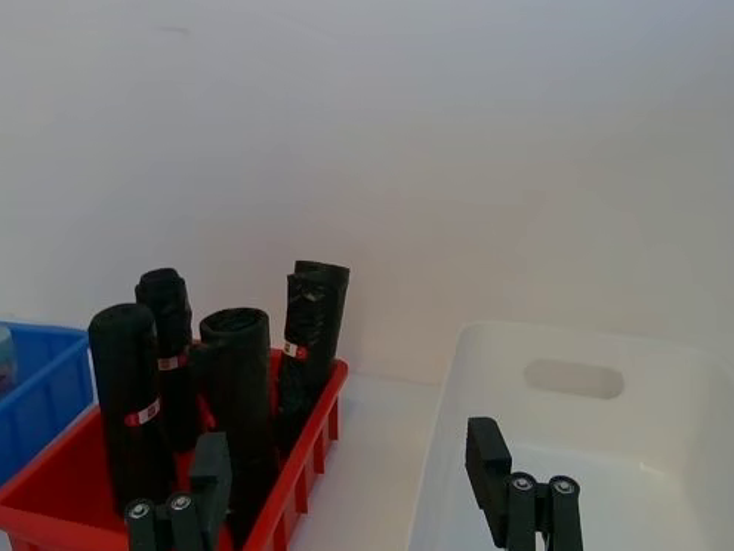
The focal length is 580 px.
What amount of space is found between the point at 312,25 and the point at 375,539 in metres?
0.426

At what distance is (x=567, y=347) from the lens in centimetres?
49.2

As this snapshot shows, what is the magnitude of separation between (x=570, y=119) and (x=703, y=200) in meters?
0.127

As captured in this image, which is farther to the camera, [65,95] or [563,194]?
[65,95]

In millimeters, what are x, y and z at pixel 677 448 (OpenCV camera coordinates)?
(246, 137, 478)

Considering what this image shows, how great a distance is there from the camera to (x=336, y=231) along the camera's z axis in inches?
22.90

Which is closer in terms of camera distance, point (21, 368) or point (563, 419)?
point (563, 419)

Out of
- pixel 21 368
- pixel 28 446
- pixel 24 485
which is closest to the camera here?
pixel 24 485

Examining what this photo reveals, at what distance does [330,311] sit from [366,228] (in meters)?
0.122

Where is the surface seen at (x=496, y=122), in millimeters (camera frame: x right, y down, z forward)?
(111, -132, 503)

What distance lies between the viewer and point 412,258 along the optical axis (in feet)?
1.882

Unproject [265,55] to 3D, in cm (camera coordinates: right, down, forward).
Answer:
(-9.4, -20.4, 52.9)

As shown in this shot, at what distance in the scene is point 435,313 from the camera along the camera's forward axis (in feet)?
1.937

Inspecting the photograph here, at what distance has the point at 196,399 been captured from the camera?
0.502 metres

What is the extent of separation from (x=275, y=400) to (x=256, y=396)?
10.8 cm

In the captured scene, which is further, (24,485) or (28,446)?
(28,446)

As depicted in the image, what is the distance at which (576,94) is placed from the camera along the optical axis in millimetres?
479

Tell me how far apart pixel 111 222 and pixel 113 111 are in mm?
126

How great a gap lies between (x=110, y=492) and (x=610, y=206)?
46.9cm

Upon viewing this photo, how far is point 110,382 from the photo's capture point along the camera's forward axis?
383 millimetres

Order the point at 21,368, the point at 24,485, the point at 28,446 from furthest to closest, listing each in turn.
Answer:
the point at 21,368, the point at 28,446, the point at 24,485

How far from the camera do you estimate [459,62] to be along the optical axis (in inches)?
19.36

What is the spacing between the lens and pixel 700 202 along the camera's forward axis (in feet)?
1.603
